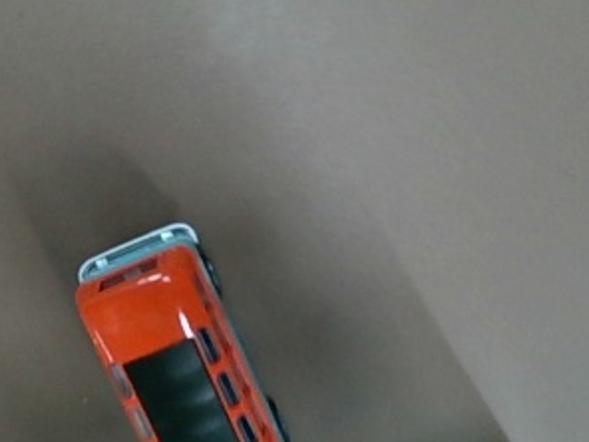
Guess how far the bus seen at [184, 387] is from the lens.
27.2 centimeters
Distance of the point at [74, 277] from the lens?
31.4 centimeters
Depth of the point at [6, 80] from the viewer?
29.6 centimeters
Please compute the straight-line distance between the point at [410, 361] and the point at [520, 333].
4.8 centimeters
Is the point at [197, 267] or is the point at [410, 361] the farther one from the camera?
the point at [410, 361]
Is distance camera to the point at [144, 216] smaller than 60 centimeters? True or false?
true
